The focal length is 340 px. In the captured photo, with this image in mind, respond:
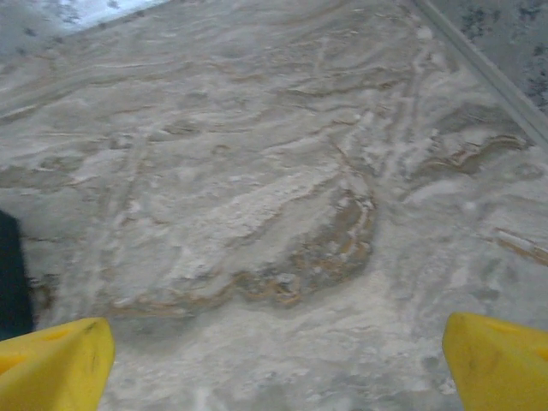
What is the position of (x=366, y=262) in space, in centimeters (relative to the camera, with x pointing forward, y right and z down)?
(22.0, 6.0, 3.8)

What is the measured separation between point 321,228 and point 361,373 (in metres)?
0.10

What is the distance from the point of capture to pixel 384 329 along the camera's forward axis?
0.20 meters

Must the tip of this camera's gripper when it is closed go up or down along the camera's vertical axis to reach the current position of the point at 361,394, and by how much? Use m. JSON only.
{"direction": "down", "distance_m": 0.069}

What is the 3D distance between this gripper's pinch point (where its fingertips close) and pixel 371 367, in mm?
124

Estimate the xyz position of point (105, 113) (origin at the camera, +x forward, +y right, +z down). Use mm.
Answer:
(348, -178, -96)

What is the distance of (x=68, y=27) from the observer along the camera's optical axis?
1.337 ft

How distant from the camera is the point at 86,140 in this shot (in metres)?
0.33

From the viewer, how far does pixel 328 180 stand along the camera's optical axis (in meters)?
0.26

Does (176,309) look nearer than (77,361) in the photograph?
No

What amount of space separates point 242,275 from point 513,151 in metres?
0.21

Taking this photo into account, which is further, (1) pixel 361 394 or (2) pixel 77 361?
(1) pixel 361 394

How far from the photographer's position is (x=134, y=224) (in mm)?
273

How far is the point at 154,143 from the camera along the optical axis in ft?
1.03

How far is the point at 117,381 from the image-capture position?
8.41 inches

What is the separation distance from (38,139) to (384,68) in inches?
14.00

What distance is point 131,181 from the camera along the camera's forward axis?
0.30 m

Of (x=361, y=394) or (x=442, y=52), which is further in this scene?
(x=442, y=52)

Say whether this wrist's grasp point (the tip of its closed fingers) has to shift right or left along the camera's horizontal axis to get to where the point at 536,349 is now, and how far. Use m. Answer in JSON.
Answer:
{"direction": "right", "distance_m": 0.054}

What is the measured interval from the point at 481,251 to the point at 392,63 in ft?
0.63

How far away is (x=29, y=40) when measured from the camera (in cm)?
40.8

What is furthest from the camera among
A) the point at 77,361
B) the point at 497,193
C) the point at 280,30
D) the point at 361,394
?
the point at 280,30

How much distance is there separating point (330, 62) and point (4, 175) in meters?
0.34

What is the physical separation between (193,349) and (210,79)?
26.0cm

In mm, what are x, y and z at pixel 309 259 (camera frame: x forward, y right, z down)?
(231, 23, 38)

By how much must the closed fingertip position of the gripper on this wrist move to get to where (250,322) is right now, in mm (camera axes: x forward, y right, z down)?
(121, -17, 40)

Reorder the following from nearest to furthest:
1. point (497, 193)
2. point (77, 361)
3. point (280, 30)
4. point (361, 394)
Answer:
1. point (77, 361)
2. point (361, 394)
3. point (497, 193)
4. point (280, 30)
